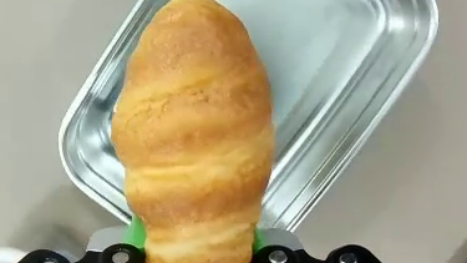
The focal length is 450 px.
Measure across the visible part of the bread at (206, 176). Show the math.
Actual size ~ 3.5 cm
Endpoints: (126, 176), (268, 176)
Size in the image = 268 - 126 = 142 px
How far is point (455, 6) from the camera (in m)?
0.244
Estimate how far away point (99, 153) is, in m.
0.247
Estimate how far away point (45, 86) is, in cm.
27.7
